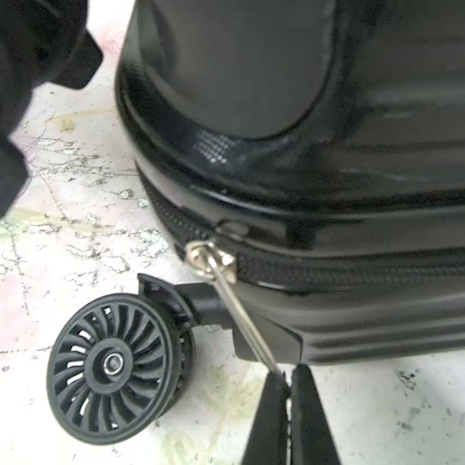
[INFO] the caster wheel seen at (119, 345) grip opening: 5.7 cm
